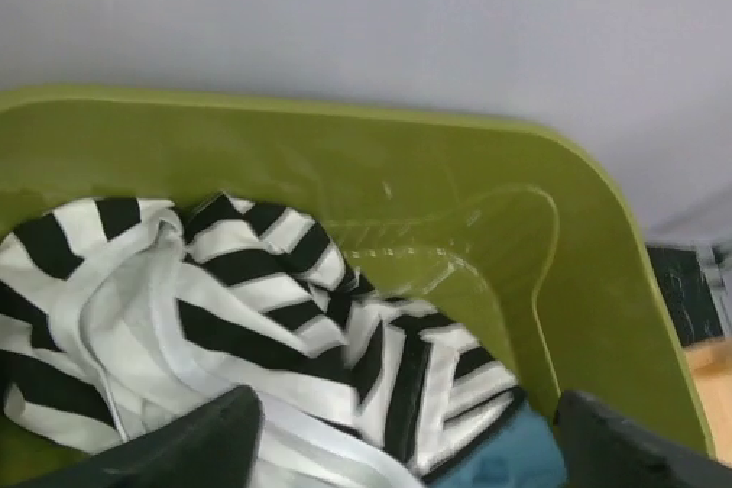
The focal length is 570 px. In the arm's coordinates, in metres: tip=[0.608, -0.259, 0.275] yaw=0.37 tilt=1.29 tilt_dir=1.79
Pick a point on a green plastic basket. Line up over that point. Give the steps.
Green plastic basket: pixel (486, 217)
Spot straight below the gripper: (269, 470)
Gap right in the image ≈ 0.147 m
Gap up in the image ≈ 0.199 m
Image right, in the arm's axes = (cos(yaw), sin(yaw)) = (cos(0.37), sin(0.37)) = (0.932, 0.362)
Image up, in the arm's axes = (-sin(yaw), cos(yaw)) = (-0.362, 0.932)
Move = gap right * image right + gap up * image up = 0.147 * (0.932, 0.362) + 0.199 * (-0.362, 0.932) = (0.065, 0.239) m
Target = tip + move = (0.608, -0.259) + (0.065, 0.239) = (0.673, -0.020) m
Distance to move = sqrt(0.065^2 + 0.239^2) = 0.248 m
Already lined up (within 0.02 m)? 0.248 >= 0.02, so no
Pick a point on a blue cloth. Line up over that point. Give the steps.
Blue cloth: pixel (508, 481)
Spot straight below the gripper: (269, 470)
Gap right in the image ≈ 0.164 m
Gap up in the image ≈ 0.009 m
Image right, in the arm's axes = (cos(yaw), sin(yaw)) = (cos(0.37), sin(0.37)) = (0.932, 0.362)
Image up, in the arm's axes = (-sin(yaw), cos(yaw)) = (-0.362, 0.932)
Move = gap right * image right + gap up * image up = 0.164 * (0.932, 0.362) + 0.009 * (-0.362, 0.932) = (0.150, 0.068) m
Target = tip + move = (0.608, -0.259) + (0.150, 0.068) = (0.758, -0.191) m
Distance to move = sqrt(0.150^2 + 0.068^2) = 0.165 m
Already lined up (within 0.02 m)? 0.165 >= 0.02, so no
